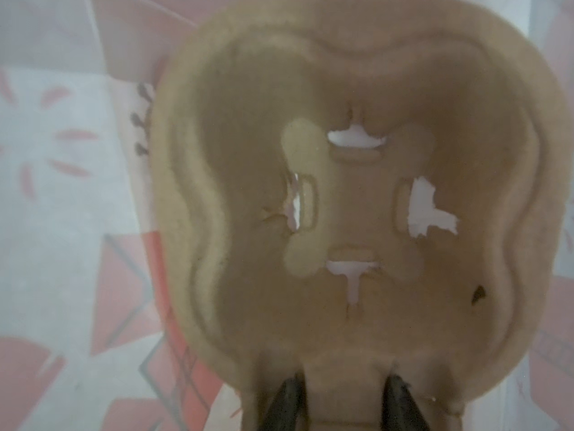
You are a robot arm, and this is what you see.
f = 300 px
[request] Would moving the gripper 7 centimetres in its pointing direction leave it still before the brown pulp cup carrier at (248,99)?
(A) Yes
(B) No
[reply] (B) No
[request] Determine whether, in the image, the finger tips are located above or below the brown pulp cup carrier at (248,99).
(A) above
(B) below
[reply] (B) below
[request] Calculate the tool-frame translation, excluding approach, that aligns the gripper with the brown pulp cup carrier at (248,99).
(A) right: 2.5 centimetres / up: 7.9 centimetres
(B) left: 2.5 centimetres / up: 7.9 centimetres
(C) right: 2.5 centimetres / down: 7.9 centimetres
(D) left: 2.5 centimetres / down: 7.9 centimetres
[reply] (B) left: 2.5 centimetres / up: 7.9 centimetres
